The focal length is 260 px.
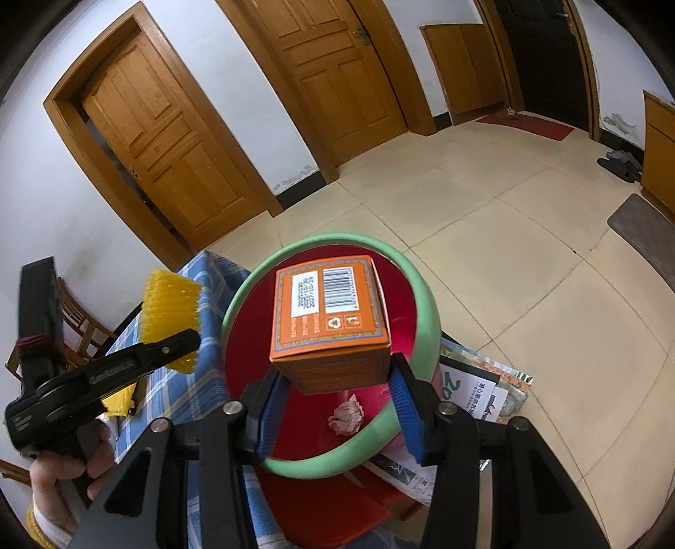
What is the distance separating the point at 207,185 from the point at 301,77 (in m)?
1.06

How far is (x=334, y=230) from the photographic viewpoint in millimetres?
1309

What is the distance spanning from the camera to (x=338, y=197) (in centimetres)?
151.4

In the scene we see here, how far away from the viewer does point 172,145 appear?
1358mm

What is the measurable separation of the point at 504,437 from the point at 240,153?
1.75 m

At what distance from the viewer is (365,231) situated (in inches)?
46.85

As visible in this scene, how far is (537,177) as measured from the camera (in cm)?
92.3

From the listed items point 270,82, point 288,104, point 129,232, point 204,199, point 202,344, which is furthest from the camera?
point 204,199

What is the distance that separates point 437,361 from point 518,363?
0.59 m

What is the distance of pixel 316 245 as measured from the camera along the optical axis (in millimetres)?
292

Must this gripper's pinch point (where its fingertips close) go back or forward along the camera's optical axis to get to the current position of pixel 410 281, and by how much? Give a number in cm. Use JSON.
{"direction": "forward", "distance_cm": 7.3}

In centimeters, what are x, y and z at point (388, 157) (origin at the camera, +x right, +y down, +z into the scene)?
(35.3, -96.0, 163.1)

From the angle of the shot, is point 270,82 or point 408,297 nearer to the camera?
point 408,297

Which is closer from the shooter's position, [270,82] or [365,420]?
[365,420]

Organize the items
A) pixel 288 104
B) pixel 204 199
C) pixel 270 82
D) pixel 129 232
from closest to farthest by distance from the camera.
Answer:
pixel 270 82, pixel 288 104, pixel 129 232, pixel 204 199

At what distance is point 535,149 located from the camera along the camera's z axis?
3.498ft

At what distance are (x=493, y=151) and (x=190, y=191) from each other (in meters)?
2.14

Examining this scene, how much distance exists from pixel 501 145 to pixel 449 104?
0.63 m

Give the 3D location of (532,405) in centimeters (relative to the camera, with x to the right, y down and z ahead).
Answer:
(48.8, 28.0, 47.0)

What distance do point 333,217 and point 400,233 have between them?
47.2 centimetres

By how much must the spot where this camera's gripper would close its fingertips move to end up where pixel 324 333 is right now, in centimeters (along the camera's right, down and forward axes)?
(-0.6, -2.3, -4.0)

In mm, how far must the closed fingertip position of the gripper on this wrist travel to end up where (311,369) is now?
37

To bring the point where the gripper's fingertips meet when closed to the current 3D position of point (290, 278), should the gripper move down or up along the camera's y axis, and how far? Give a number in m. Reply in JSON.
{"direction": "up", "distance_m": 0.043}

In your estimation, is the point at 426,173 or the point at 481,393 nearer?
the point at 481,393

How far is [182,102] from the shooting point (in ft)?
3.76

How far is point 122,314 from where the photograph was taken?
174.2 cm

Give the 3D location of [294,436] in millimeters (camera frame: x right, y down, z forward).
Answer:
(-64, 205, 331)
